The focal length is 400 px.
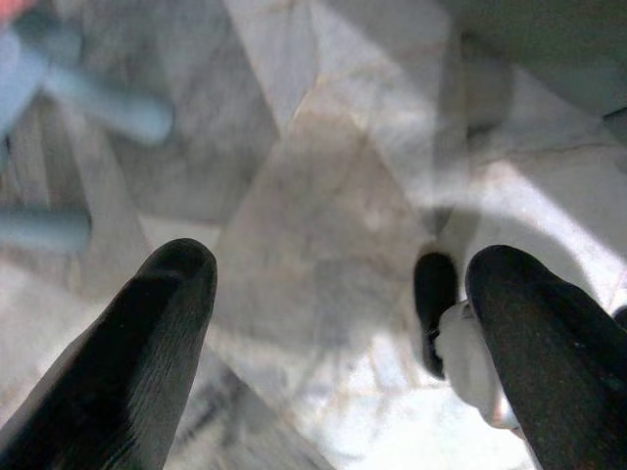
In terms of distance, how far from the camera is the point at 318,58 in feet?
2.21

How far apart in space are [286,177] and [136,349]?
0.63m

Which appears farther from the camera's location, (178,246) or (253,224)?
(253,224)

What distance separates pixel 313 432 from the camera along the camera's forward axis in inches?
27.02

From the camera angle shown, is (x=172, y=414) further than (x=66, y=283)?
No

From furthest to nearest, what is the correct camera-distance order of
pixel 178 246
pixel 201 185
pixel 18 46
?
1. pixel 201 185
2. pixel 18 46
3. pixel 178 246

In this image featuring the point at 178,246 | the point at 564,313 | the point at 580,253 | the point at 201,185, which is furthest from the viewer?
the point at 201,185

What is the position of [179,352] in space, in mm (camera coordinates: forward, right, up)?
(77, -27, -23)

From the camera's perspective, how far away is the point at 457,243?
2.054ft

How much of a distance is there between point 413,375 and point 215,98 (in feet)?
1.94

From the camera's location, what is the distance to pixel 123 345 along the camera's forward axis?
0.06m

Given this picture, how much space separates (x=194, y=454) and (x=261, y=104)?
65.3 centimetres

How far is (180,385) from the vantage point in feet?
0.26

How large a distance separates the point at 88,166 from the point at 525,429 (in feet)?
2.86

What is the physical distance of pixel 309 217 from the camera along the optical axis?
0.67 m

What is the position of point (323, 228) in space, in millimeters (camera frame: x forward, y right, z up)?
(668, 6, 9)

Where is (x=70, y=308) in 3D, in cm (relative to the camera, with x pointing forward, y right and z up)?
(78.5, -50.1, -15.0)

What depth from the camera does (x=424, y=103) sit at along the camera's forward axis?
63.9 centimetres

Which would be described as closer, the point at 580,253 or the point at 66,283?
the point at 580,253

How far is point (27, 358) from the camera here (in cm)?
80.6

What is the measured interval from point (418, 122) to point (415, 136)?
0.02 m

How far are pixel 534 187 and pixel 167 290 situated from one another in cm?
65.0

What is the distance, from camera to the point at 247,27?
0.70 meters
